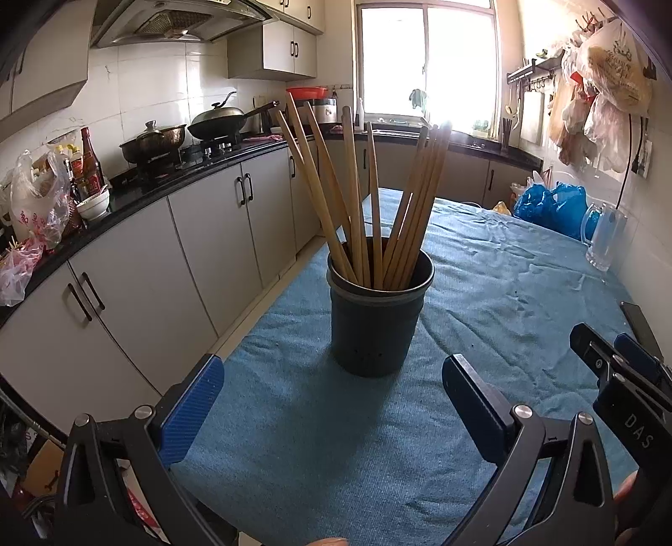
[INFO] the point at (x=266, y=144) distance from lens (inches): 45.7
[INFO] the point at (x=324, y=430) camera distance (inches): 7.0
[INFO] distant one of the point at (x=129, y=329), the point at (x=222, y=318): point at (x=222, y=318)
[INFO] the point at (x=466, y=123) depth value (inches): 60.7
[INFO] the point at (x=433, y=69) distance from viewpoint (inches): 54.5
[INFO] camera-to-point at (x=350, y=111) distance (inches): 7.4
